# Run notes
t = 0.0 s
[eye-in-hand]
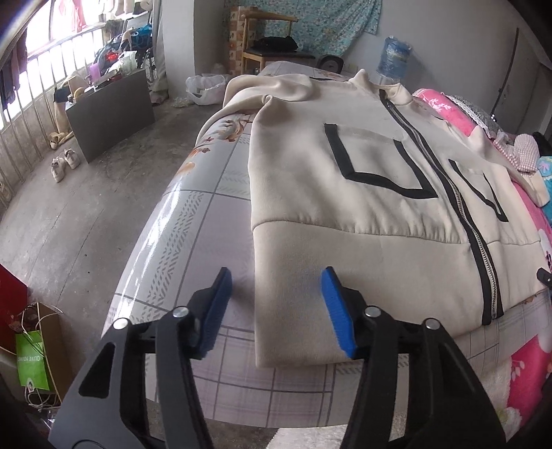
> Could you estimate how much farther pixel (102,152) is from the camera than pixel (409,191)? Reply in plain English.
Roughly 76.1 centimeters.
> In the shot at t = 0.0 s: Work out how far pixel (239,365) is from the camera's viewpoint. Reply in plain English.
About 9.8 centimeters from the camera.
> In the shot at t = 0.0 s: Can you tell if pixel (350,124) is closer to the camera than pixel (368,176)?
no
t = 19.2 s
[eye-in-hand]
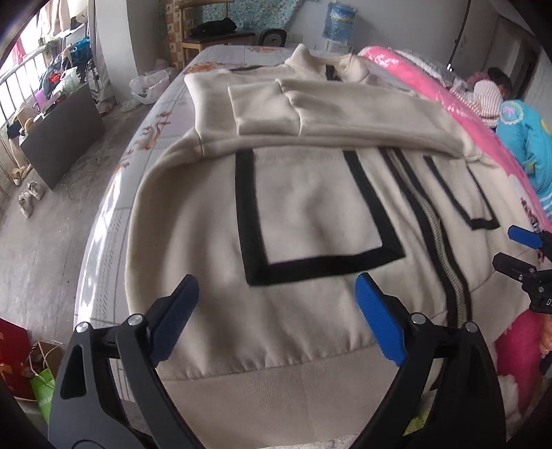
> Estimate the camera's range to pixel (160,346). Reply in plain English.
Around 6.2 centimeters.
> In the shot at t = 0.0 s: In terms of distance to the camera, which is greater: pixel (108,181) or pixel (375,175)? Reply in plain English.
I'd go with pixel (108,181).
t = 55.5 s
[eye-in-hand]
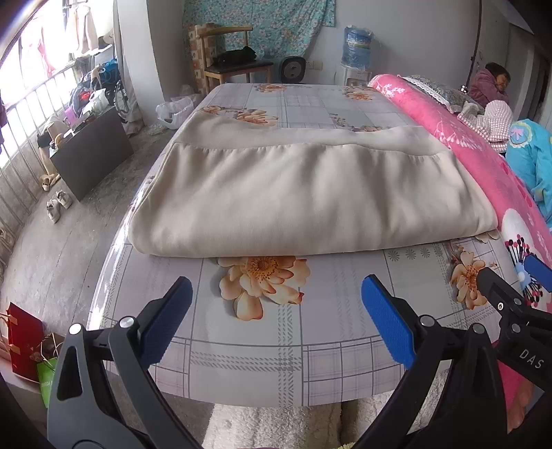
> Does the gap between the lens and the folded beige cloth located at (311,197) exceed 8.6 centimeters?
yes
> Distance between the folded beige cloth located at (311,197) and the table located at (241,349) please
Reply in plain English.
The distance is about 15.7 centimeters.
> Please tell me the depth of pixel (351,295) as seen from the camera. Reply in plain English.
That's 19.0 centimeters.
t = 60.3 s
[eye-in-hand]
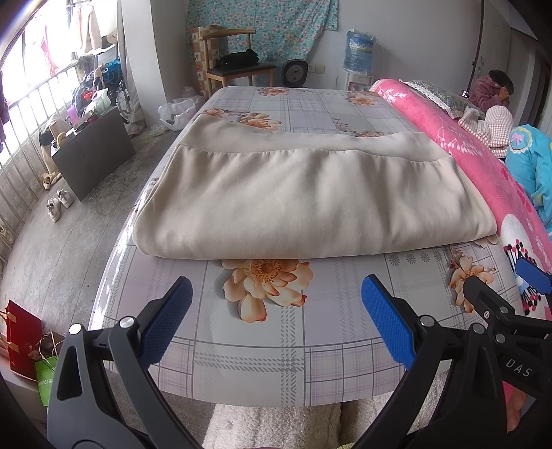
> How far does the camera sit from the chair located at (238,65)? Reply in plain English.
Looks like 115.9 centimeters.
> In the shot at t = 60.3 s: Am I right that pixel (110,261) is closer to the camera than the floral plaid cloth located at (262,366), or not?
no
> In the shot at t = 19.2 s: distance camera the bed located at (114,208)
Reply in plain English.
Roughly 15.4 centimeters.
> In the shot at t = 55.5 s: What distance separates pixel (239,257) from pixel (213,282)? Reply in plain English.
3.8 centimeters
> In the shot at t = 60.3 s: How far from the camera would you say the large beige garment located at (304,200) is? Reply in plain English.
Close to 21.3 centimeters.
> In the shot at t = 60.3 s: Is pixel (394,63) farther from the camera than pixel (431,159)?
yes
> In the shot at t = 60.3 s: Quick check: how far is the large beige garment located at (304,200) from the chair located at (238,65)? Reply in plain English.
The distance is about 143.5 centimeters.
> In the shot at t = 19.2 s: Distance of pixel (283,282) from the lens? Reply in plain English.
The camera is 12.7 centimeters from pixel (283,282).
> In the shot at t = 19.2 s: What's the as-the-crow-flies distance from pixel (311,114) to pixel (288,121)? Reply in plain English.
The distance is about 3.2 centimeters.
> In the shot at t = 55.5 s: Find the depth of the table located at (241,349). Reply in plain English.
Around 16.0 centimeters.
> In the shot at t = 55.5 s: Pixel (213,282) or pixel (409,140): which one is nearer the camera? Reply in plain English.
Pixel (213,282) sits closer.
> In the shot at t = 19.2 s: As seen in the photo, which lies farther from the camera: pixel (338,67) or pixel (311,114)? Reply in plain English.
Probably pixel (338,67).
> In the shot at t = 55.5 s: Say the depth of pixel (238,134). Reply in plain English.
The camera is 28.8 centimeters from pixel (238,134).
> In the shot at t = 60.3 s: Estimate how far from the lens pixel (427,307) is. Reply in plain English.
The depth is 17.8 centimeters.
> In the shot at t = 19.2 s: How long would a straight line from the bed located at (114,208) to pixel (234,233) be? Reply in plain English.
I'd say 12.3 centimeters.
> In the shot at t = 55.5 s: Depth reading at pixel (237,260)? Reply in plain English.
Depth: 21.5 centimeters.
